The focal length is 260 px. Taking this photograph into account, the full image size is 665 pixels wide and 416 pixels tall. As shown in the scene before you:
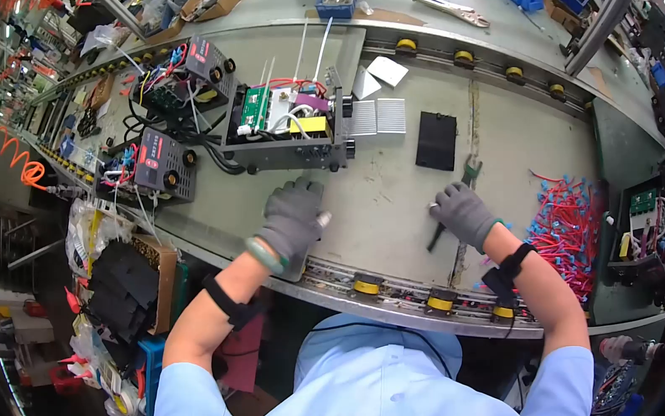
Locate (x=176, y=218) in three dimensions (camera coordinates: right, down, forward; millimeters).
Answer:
(-360, 30, 516)

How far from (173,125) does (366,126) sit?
1.566ft

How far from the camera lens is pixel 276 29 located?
1.911 feet

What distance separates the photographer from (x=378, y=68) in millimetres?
544

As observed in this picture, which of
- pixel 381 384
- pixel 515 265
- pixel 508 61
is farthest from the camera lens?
pixel 508 61

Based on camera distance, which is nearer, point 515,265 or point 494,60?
point 515,265

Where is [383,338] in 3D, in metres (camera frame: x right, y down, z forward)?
(0.104, 0.264, 0.465)

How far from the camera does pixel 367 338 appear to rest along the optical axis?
467 mm

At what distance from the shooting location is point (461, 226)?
40.9cm

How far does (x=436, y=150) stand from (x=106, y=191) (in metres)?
0.741

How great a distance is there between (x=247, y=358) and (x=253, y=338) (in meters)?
0.122

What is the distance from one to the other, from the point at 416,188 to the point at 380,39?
1.239 feet

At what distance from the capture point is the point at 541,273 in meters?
0.266

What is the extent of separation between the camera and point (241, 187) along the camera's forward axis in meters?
0.504

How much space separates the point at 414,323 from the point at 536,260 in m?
0.226

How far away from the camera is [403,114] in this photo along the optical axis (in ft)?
1.722

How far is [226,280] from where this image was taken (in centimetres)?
31.2

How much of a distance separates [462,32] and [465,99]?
184mm

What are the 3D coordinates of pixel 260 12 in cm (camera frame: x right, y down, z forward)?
(-22.3, -60.4, 60.4)

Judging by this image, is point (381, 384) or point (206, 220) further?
point (206, 220)

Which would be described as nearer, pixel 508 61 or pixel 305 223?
pixel 305 223

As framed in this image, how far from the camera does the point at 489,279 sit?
36.6 centimetres

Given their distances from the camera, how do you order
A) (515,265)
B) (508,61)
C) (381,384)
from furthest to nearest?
(508,61) → (515,265) → (381,384)
